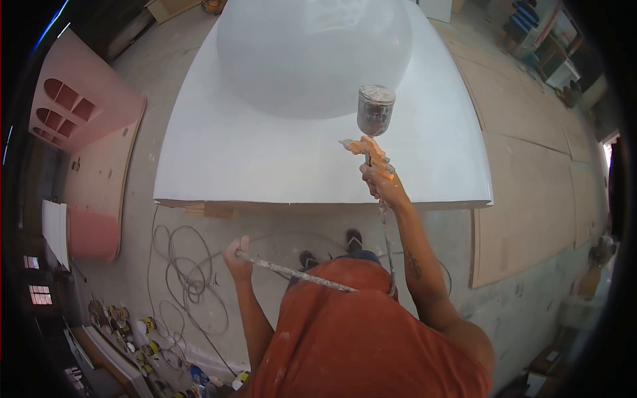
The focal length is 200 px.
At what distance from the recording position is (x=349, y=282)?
480mm

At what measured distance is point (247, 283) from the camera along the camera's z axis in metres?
0.44

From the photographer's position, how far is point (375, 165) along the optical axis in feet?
1.39

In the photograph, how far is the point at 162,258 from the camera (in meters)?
1.54

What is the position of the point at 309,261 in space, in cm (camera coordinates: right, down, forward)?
(-4.0, 50.1, 138.0)

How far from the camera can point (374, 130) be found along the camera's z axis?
0.41 meters

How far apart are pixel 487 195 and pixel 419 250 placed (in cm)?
58.9

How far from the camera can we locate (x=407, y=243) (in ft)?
1.36

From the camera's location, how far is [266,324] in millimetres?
417

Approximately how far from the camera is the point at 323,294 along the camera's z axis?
399 millimetres

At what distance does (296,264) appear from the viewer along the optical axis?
4.684ft

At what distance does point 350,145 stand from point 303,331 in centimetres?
38.9

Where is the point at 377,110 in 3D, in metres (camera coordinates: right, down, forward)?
(0.123, -0.159, 0.371)

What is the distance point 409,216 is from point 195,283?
181.5 centimetres

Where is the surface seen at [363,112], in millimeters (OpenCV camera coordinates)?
(100, -163, 393)

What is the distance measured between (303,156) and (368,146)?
0.995 feet

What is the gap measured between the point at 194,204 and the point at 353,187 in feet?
2.27
